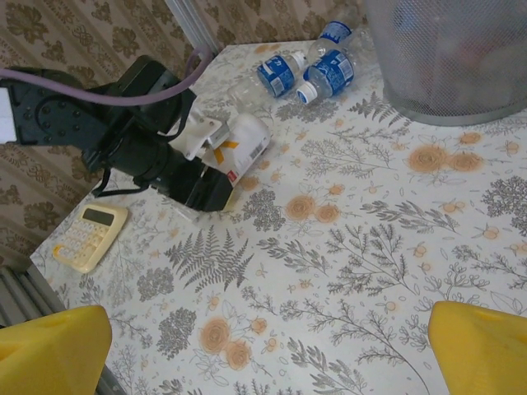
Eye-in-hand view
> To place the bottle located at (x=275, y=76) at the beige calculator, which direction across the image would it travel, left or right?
left
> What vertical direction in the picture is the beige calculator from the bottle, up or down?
down
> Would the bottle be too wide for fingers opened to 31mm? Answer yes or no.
Yes
